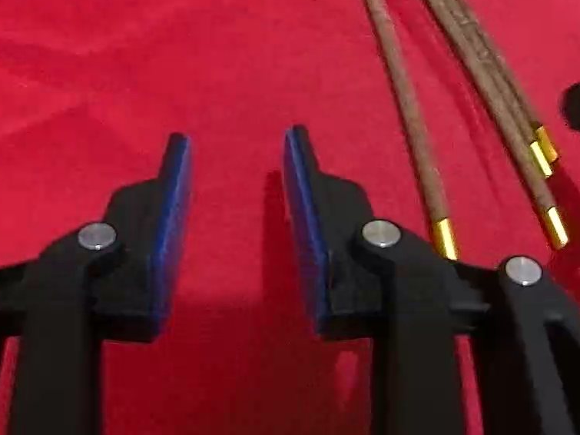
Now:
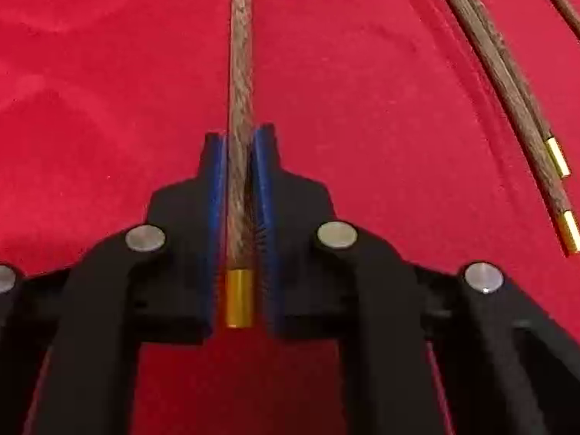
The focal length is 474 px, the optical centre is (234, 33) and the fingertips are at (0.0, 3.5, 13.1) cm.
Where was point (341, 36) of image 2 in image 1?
[340, 54]
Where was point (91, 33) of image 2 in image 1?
[113, 52]
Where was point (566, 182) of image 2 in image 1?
[550, 181]
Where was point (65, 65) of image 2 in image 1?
[91, 82]
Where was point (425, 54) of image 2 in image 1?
[416, 68]
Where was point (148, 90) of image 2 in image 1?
[170, 104]
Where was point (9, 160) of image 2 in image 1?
[43, 170]
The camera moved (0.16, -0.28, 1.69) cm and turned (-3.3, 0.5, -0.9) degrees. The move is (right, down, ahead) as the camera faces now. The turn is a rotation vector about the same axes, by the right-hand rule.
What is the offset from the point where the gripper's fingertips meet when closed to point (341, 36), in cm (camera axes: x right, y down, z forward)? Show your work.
Same point in image 1: (340, 54)
Lens distortion: small
Without the rotation = (340, 54) rotated by (3.3, -0.5, 0.9) degrees = (335, 28)
Disparity in y = 28 − 36 = -8 px, too small to triangulate
Estimated depth ≈ 16.3 cm
Right of the camera = (x − centre x) × depth / focal length = (341 − 234) × 16.3 / 474 = 3.7 cm
Down from the camera = (y − centre y) × depth / focal length = (36 − 33) × 16.3 / 474 = 0.1 cm
Offset = (right, down, depth) − fingertips = (3.7, 0.1, 16.3) − (0.0, 3.5, 13.1) = (3.7, -3.4, 3.2) cm
Between the fingers? no
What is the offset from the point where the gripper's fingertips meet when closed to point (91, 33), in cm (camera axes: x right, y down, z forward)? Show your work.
Same point in image 1: (113, 52)
Lens distortion: small
Without the rotation = (113, 52) rotated by (3.3, -0.5, 0.9) degrees = (109, 23)
Disparity in x = 109 − 91 = 18 px
Pixels from centre = 109 − 234 = -125 px
Depth = (focal length × move right − pixels from centre × move ahead) / disparity = (474 × 0.16 − (-125) × 1.69) / 18 = (75.84 − (-211.25)) / 18 = 287.09 / 18 = 15.9 cm
Right of the camera ≈ -5.0 cm
Down from the camera ≈ 0.0 cm
Offset = (right, down, depth) − fingertips = (-5.0, 0.0, 15.9) − (0.0, 3.5, 13.1) = (-5.0, -3.5, 2.8) cm
Between the fingers? no
